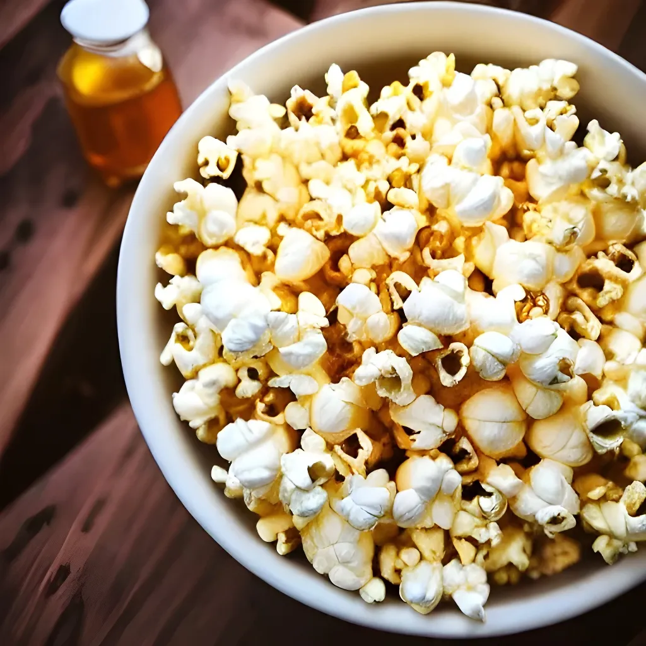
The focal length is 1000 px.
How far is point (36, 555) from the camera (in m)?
0.419
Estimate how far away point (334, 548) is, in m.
0.341
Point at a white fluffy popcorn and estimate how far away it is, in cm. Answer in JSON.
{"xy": [232, 299], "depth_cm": 33.1}
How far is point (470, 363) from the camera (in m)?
0.329
